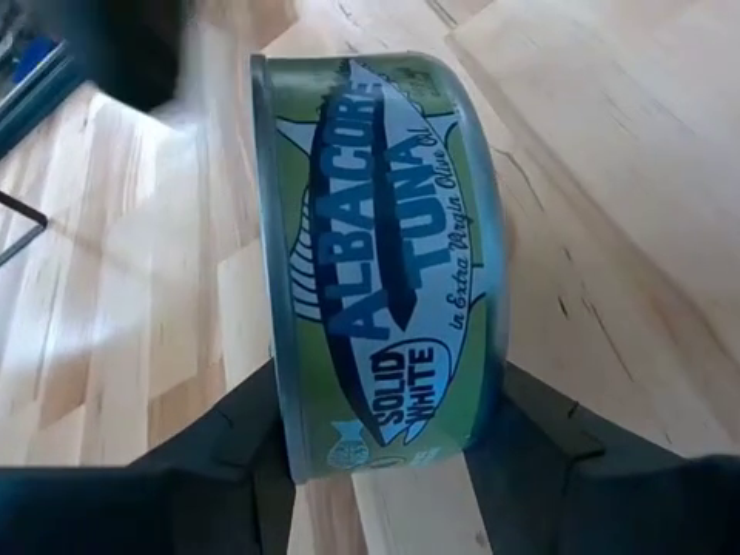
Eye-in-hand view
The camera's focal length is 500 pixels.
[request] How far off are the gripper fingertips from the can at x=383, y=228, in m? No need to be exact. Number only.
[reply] 0.05
